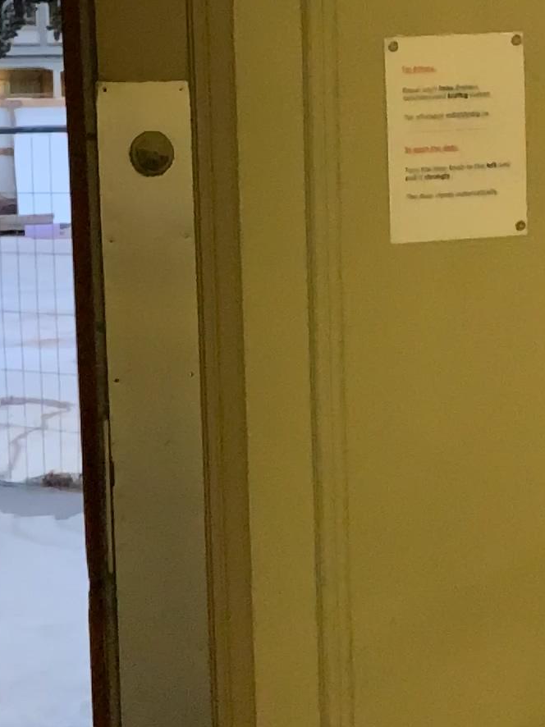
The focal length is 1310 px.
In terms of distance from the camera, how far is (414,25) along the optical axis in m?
1.85

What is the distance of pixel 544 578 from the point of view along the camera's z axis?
2030mm

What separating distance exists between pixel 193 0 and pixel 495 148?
19.3 inches

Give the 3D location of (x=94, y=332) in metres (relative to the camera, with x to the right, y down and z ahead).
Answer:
(-0.25, -0.04, 1.84)

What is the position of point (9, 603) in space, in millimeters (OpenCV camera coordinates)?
(-901, 819, 4500)

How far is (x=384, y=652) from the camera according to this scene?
1988mm

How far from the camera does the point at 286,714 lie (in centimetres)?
196

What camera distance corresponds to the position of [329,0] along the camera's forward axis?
5.94 feet

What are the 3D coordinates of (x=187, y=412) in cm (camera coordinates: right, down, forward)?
(-12, 7, 185)

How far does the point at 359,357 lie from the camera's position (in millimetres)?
1902

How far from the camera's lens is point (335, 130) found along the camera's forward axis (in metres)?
1.84

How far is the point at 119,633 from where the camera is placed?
6.12ft

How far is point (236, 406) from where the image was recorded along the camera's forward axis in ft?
6.14
